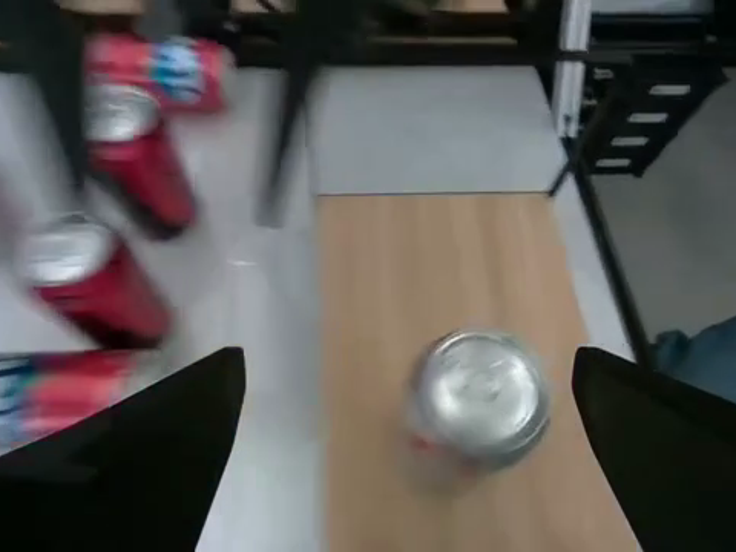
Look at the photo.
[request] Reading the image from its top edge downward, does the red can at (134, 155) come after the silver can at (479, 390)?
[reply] No.
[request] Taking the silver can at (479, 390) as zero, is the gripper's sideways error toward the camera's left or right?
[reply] Left.
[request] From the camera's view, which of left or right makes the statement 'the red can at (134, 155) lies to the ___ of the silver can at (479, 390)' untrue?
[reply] Right.
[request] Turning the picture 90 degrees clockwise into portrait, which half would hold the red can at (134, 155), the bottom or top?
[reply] Top.
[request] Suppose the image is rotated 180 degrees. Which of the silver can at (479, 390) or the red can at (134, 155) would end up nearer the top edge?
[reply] The silver can.
